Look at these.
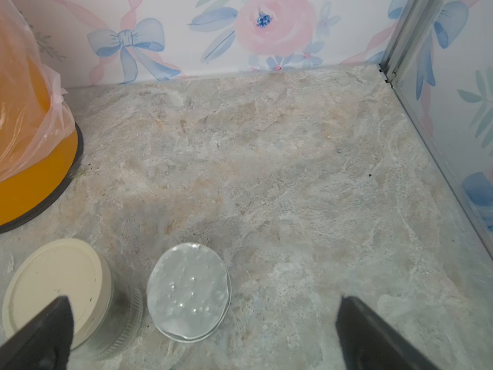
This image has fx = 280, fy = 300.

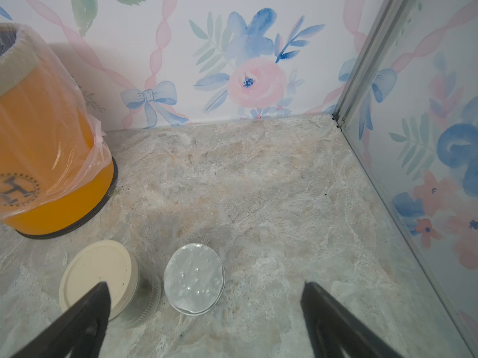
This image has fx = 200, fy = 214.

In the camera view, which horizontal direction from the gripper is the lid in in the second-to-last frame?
Left.
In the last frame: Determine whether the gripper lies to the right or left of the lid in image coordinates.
Right.
